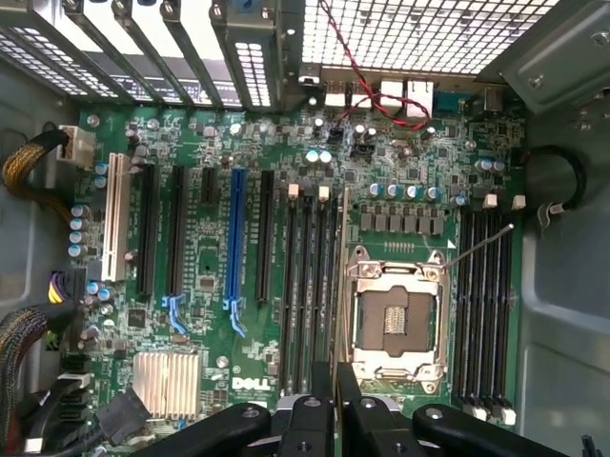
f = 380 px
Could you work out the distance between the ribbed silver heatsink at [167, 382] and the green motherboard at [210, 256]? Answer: ~9.2 cm.
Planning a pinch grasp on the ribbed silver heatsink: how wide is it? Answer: ~4.5 cm.
